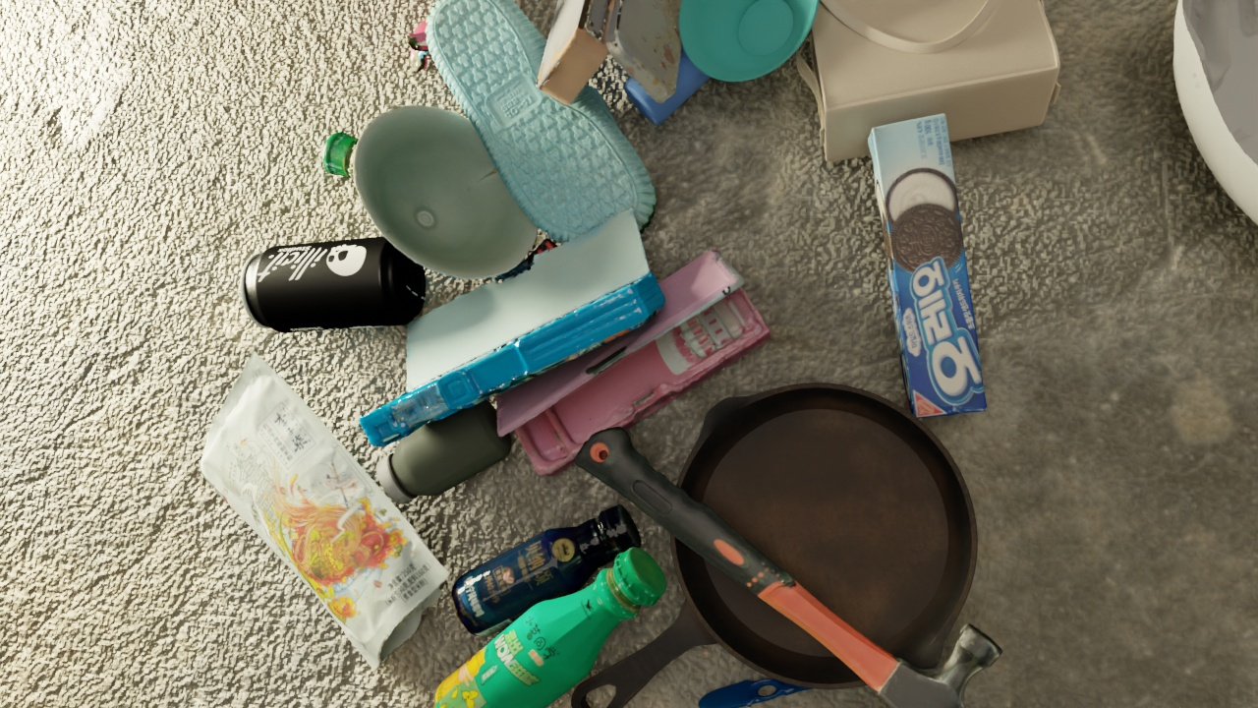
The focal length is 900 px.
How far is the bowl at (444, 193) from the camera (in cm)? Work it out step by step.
Endpoints: (385, 112), (488, 278)
Real span ~ 17.3 cm
Span in the image = sqrt((488 - 385)**2 + (278 - 112)**2) = 195 px
Depth = focal length * real span / span in the image = 900 * 17.3 / 195 = 79.8 cm
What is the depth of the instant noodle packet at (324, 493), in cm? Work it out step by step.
Endpoints: (223, 402), (417, 624)
Real span ~ 25.7 cm
Span in the image = sqrt((417 - 223)**2 + (624 - 402)**2) = 295 px
Depth = focal length * real span / span in the image = 900 * 25.7 / 295 = 78.4 cm
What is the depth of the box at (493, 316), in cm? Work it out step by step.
Endpoints: (360, 420), (651, 271)
Real span ~ 26.7 cm
Span in the image = sqrt((651 - 360)**2 + (420 - 271)**2) = 327 px
Depth = focal length * real span / span in the image = 900 * 26.7 / 327 = 73.5 cm
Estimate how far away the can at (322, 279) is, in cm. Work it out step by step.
Endpoints: (241, 289), (426, 279)
Real span ~ 16.7 cm
Span in the image = sqrt((426 - 241)**2 + (289 - 279)**2) = 185 px
Depth = focal length * real span / span in the image = 900 * 16.7 / 185 = 81.2 cm
